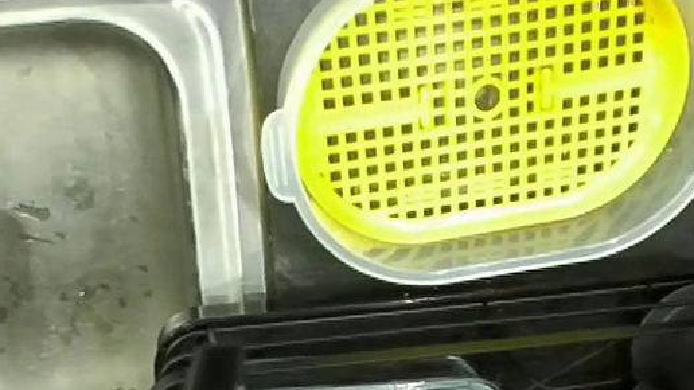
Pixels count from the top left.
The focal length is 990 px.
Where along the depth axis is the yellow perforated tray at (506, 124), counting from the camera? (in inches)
23.1 inches.
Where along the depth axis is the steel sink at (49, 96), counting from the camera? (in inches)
25.8 inches.
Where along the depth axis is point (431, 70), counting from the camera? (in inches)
22.1 inches.
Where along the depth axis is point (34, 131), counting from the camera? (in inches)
26.0 inches.
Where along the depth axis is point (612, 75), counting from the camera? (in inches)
23.2 inches.
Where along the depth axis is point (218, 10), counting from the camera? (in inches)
21.0 inches.
